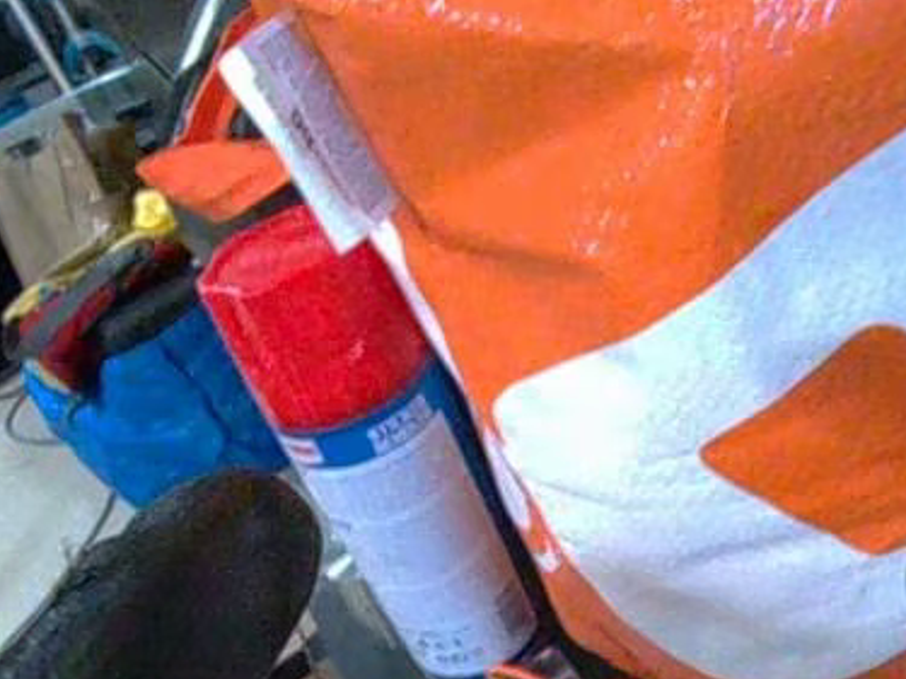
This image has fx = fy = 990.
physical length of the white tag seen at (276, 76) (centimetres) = 4.1
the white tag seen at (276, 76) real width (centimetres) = 1.6
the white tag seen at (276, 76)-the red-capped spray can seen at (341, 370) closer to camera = white tag
